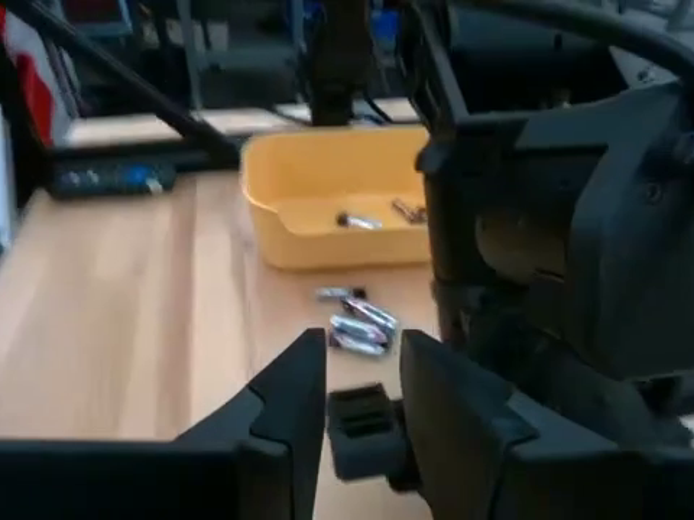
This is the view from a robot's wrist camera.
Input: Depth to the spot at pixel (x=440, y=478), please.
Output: I'd estimate 81 mm.
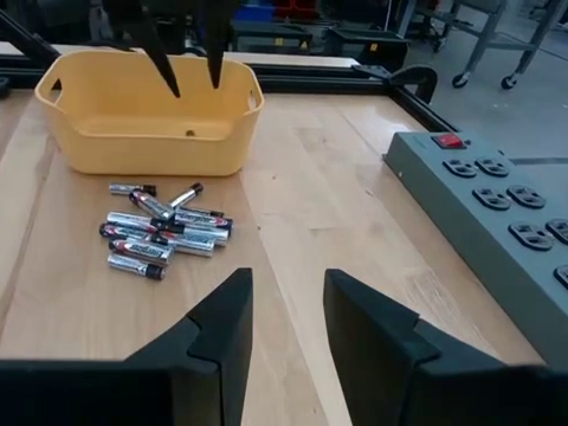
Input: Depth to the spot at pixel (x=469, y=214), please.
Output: I'd estimate 349 mm.
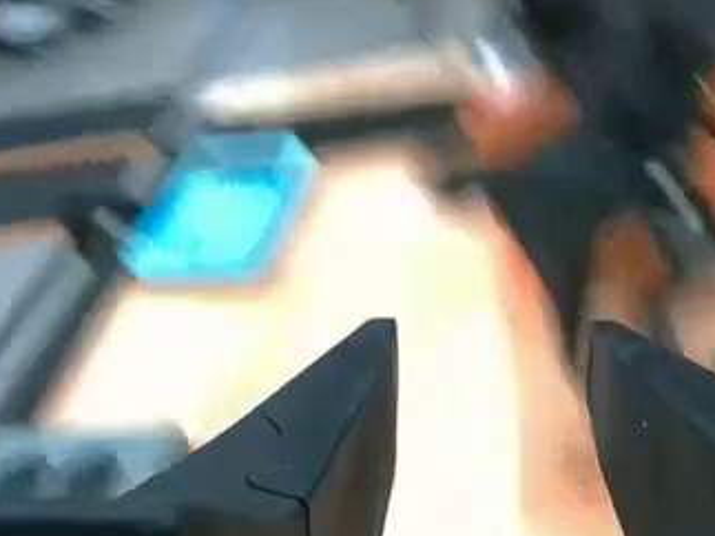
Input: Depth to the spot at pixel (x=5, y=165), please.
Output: I'd estimate 3052 mm.
